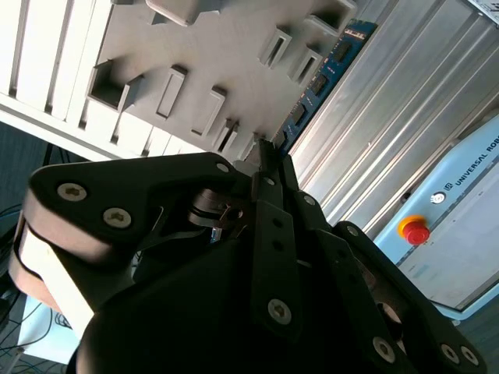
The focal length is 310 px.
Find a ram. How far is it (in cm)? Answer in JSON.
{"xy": [323, 78], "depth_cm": 14.2}
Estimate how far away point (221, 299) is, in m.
0.07
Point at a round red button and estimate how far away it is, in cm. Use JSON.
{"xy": [413, 231], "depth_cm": 37.4}
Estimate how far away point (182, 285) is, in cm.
7.0
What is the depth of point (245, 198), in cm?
11.9
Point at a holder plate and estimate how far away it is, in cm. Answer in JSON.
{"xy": [227, 47], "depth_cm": 31.5}
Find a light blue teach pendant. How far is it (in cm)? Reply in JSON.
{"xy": [468, 234], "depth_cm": 41.1}
